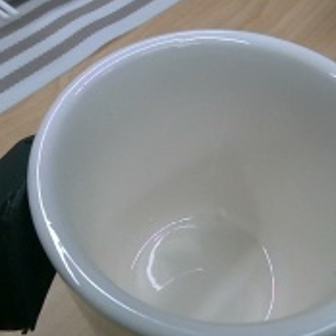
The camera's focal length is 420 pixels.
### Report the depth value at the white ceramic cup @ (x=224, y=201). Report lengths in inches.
about 5 inches

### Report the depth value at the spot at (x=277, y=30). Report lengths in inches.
about 12 inches

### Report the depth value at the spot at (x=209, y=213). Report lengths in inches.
about 5 inches

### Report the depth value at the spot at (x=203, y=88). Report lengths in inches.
about 4 inches

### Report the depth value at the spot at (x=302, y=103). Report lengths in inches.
about 4 inches

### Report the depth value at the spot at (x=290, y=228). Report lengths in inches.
about 5 inches

